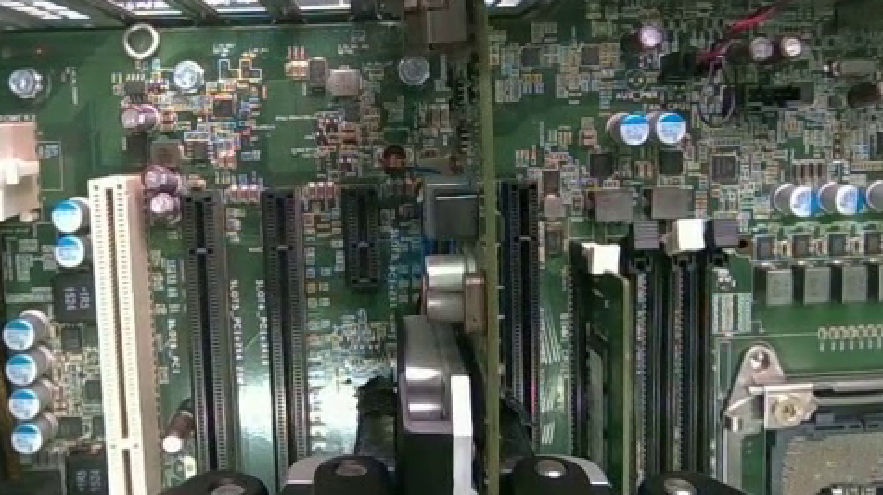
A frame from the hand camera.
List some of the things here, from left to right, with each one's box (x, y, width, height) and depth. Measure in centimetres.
1. blue capacitor: [2, 310, 48, 42]; 18.4 cm
2. blue capacitor: [4, 345, 50, 42]; 18.4 cm
3. blue capacitor: [7, 380, 47, 41]; 18.4 cm
4. blue capacitor: [11, 413, 47, 43]; 18.5 cm
5. blue capacitor: [50, 197, 41, 38]; 18.3 cm
6. blue capacitor: [54, 235, 35, 34]; 18.4 cm
7. black PCIe slot: [182, 191, 57, 280]; 18.9 cm
8. black PCIe slot: [260, 189, 48, 293]; 18.9 cm
9. black PCIe slot: [341, 185, 39, 106]; 18.8 cm
10. black PCIe slot: [499, 182, 41, 244]; 18.8 cm
11. black memory slot: [569, 241, 38, 215]; 19.2 cm
12. blue capacitor: [607, 113, 44, 33]; 18.7 cm
13. blue capacitor: [649, 111, 39, 35]; 18.6 cm
14. black memory slot: [659, 256, 37, 215]; 19.3 cm
15. black memory slot: [683, 252, 33, 221]; 19.7 cm

